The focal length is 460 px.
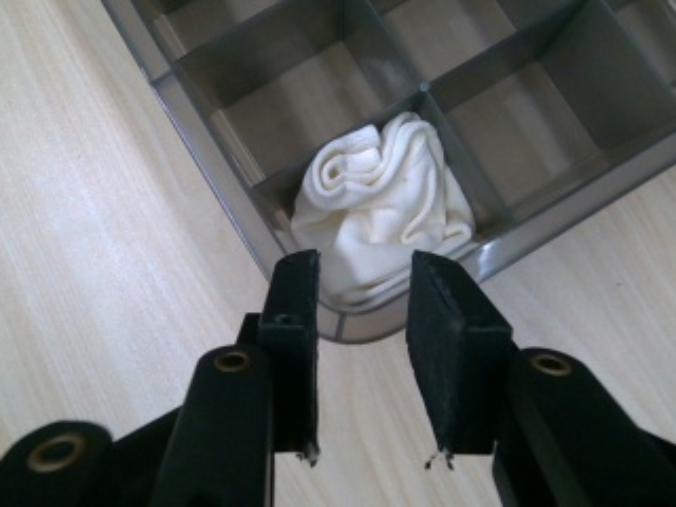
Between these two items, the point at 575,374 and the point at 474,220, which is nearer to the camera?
the point at 575,374

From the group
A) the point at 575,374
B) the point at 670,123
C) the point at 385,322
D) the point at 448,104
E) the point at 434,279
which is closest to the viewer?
the point at 575,374

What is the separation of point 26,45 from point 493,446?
27.2 cm

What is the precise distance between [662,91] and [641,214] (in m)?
0.06

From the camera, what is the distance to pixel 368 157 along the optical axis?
16.8cm

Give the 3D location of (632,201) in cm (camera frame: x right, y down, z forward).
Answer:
(13.5, -2.4, 21.6)

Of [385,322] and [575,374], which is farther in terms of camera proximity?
[385,322]

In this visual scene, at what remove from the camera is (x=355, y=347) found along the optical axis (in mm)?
210

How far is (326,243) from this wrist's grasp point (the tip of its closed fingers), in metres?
0.07

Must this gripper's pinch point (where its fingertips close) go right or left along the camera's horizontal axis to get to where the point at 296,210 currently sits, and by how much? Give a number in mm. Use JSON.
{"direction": "left", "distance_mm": 21}

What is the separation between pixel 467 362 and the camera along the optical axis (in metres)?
0.07

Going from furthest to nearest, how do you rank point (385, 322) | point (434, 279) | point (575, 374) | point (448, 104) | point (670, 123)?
point (448, 104) → point (670, 123) → point (385, 322) → point (434, 279) → point (575, 374)

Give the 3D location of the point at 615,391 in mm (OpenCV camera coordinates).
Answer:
(123, 61, 207)

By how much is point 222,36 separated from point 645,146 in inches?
5.81

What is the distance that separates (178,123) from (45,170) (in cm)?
12.3

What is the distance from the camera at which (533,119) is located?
0.22 metres

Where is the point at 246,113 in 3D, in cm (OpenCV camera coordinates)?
(-4.5, -6.8, 22.0)

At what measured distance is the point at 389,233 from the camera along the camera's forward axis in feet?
0.57

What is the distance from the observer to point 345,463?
0.20m

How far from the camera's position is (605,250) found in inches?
8.40

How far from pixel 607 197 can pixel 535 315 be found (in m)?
0.09

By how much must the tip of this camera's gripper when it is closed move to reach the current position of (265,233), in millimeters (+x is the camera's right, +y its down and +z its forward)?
(-25, -12, 21)

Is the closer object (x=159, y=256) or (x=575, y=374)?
(x=575, y=374)

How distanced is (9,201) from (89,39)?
90mm

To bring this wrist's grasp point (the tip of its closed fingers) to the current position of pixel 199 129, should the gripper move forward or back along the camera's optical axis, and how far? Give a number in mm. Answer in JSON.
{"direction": "forward", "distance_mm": 25}

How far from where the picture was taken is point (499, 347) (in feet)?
0.23

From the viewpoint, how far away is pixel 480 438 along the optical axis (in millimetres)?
75
